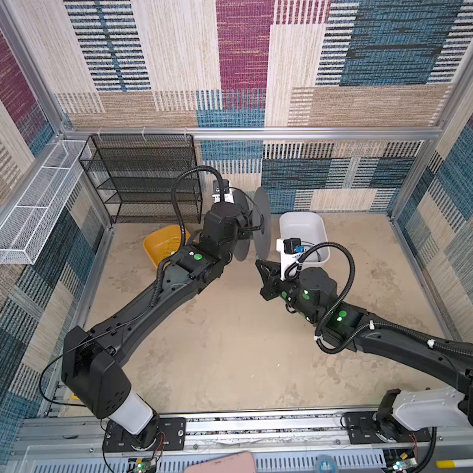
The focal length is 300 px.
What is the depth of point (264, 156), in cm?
108.1
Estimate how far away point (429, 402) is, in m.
0.560
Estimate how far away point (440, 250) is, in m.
1.011
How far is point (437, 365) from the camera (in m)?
0.467
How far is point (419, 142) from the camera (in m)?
1.048
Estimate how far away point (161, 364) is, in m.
0.856
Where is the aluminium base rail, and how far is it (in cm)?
(276, 442), 73.2 cm
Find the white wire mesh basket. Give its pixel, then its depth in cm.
(23, 236), 71.7 cm
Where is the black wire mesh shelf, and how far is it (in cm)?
(138, 179), 112.4 cm
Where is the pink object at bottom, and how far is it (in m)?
(240, 462), 0.688 m
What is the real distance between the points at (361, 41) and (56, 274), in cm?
109.4
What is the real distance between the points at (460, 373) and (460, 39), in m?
0.867
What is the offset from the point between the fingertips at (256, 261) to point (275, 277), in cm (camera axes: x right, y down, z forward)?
3.7, 2.9, -9.7
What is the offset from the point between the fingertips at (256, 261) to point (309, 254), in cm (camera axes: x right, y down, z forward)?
10.8, -2.1, -11.0
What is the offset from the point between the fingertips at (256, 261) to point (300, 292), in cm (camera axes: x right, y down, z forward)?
7.8, 5.3, -15.9
